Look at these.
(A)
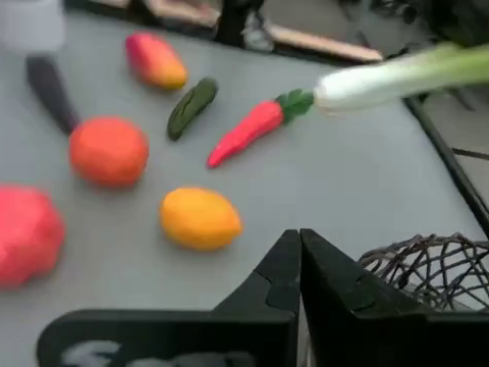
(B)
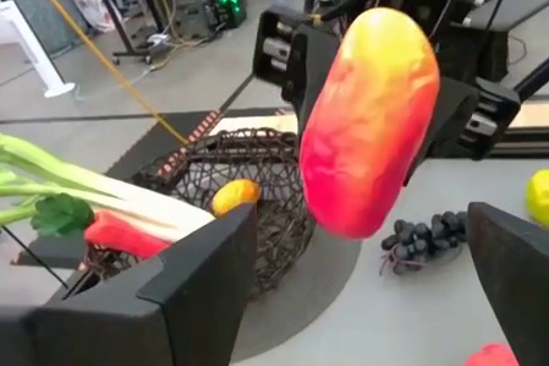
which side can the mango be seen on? right
